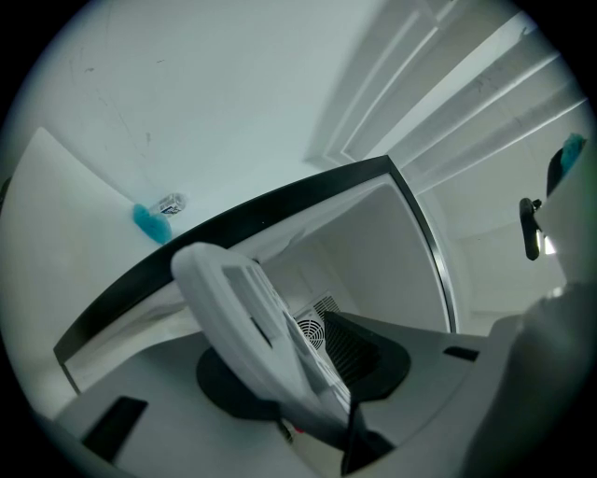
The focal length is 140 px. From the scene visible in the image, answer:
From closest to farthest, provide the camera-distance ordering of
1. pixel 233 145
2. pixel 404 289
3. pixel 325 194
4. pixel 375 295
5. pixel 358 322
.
pixel 358 322, pixel 325 194, pixel 404 289, pixel 375 295, pixel 233 145

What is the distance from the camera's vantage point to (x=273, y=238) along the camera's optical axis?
0.081 meters

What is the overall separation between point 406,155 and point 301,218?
93.3 cm

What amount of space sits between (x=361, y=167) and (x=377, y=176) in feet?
0.062

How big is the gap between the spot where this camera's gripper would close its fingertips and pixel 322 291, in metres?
0.184

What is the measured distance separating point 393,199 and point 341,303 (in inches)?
9.46

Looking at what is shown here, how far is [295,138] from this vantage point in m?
0.581

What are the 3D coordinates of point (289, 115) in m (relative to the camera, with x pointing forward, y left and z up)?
(0.436, 0.039, 0.481)

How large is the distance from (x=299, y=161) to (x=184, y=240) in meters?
0.839

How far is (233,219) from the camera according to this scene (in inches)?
2.87

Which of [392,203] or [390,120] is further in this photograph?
[390,120]

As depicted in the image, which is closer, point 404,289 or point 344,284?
point 404,289

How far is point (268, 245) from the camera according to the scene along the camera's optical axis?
8.7cm

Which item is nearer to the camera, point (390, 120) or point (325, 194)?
point (325, 194)

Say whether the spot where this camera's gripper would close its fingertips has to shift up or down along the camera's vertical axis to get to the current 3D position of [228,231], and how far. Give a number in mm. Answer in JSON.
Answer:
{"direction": "up", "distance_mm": 58}

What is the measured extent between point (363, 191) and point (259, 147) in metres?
0.587

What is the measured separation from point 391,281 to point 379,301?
4.1cm

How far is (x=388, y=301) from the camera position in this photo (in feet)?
0.563

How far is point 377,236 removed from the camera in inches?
6.10

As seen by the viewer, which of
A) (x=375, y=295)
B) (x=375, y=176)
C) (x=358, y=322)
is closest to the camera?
(x=358, y=322)

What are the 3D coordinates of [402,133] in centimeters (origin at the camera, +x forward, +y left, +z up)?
(63.7, -64.6, 67.2)

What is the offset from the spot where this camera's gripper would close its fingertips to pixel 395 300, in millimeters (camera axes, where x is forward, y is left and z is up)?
(54, -126, -31)

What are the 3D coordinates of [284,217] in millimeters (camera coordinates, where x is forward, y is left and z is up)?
(81, 9, 13)

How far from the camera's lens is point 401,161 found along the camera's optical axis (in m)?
0.657

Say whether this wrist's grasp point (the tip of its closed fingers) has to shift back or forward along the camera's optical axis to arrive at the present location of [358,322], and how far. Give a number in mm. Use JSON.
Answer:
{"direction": "back", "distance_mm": 44}

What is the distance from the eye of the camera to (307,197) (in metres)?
0.088

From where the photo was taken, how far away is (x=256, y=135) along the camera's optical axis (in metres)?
0.455
